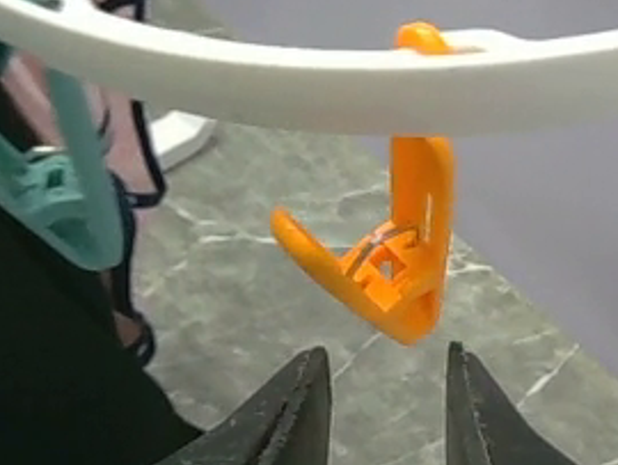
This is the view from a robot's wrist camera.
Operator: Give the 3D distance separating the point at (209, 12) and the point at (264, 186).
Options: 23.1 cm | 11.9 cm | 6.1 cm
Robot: 23.1 cm
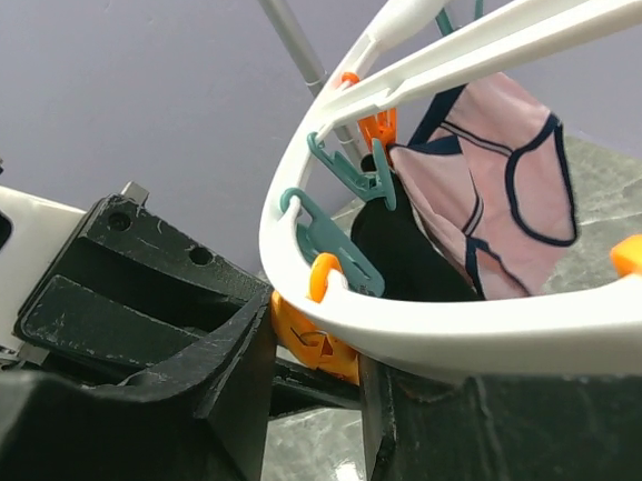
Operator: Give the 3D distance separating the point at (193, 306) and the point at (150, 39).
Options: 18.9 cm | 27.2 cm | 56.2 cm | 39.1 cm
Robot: 56.2 cm
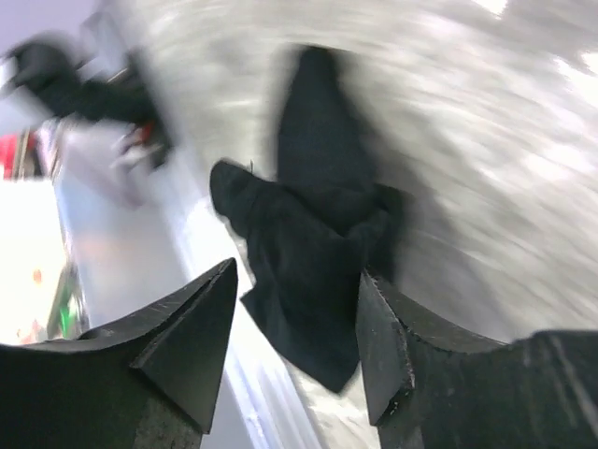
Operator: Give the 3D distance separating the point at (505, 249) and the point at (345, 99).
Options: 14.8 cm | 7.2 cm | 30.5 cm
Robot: 14.8 cm
